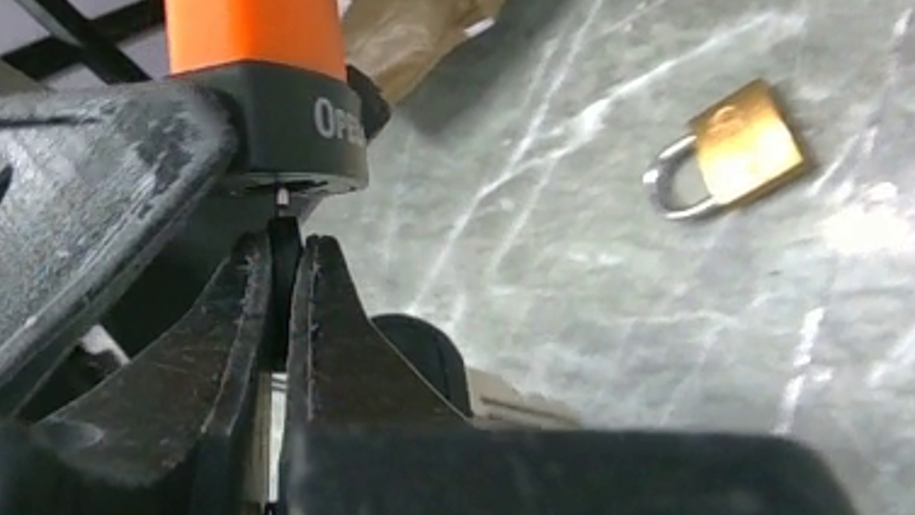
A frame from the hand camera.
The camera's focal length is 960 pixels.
Is the breadth of the small brass padlock seen at (741, 144) smaller than 7 cm? (yes/no)
yes
If I'm looking through this camera, how far away is the small brass padlock seen at (741, 144), in centimeters?
33.3
